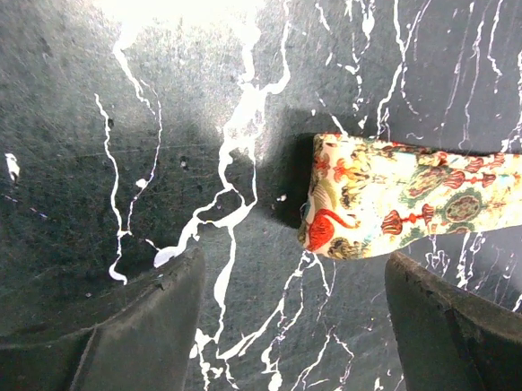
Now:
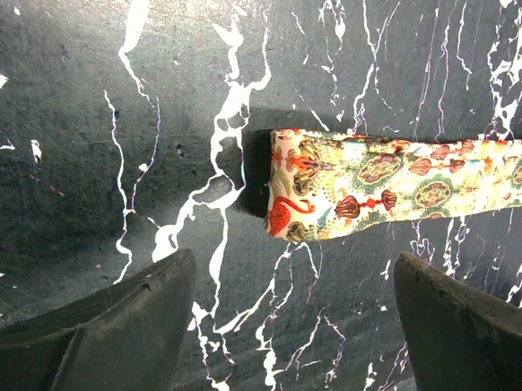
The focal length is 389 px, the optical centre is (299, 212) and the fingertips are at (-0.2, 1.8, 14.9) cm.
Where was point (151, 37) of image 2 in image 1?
[152, 30]
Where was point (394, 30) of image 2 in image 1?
[425, 26]
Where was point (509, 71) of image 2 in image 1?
out of view
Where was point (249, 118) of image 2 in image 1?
[264, 126]
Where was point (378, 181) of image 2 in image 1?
[420, 195]
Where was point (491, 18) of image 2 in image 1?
out of view
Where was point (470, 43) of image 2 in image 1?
[503, 42]
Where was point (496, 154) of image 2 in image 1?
out of view
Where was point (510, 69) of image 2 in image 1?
out of view
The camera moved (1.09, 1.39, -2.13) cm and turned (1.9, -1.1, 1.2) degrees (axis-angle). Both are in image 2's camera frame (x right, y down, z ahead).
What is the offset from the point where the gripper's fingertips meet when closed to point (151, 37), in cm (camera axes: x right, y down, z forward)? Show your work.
In image 1: (152, 30)
Lens distortion: small
Without the rotation = (152, 30) rotated by (-1.9, 1.1, -1.2) degrees = (159, 50)
Parallax in y = 50 - 37 = 13 px
Pixels from centre = 50 - 212 = -162 px
Depth = (focal length × move down - pixels from centre × move ahead) / parallax = (389 × 1.39 - (-162) × (-2.13)) / 13 = (540.71 - 345.06) / 13 = 195.65 / 13 = 15.1 cm
Right of the camera = (x - centre x) × depth / focal length = (151 - 299) × 15.1 / 389 = -5.7 cm
Down from the camera = (y - centre y) × depth / focal length = (37 - 212) × 15.1 / 389 = -6.8 cm
From the fingertips = (right, down, depth) - fingertips = (-5.7, -6.8, 15.1) - (-0.2, 1.8, 14.9) = (-5.5, -8.6, 0.2) cm
Between the fingers? no
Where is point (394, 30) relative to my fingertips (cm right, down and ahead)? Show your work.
In image 1: (425, 26)
Lens distortion: small
Without the rotation = (425, 26) rotated by (-1.9, 1.1, -1.2) degrees = (428, 38)
Parallax in x = 428 - 394 = 34 px
Pixels from centre = 428 - 299 = 129 px
Depth = (focal length × move right - pixels from centre × move ahead) / parallax = (389 × 1.09 - 129 × (-2.13)) / 34 = (424.01 - (-274.77)) / 34 = 698.78 / 34 = 20.6 cm
Right of the camera ≈ 5.1 cm
Down from the camera ≈ -9.8 cm
From the fingertips = (right, down, depth) - fingertips = (5.1, -9.8, 20.6) - (-0.2, 1.8, 14.9) = (5.3, -11.6, 5.7) cm
Between the fingers? no
